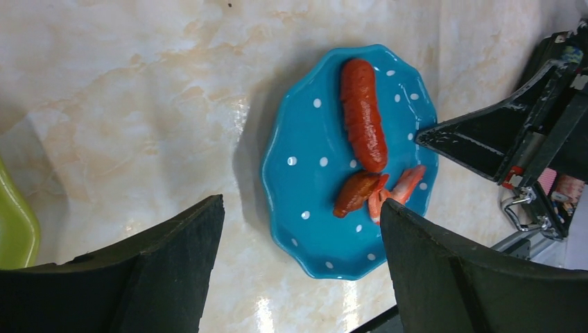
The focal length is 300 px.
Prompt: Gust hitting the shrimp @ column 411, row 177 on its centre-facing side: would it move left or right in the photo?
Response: Right.

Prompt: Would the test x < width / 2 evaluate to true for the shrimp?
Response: No.

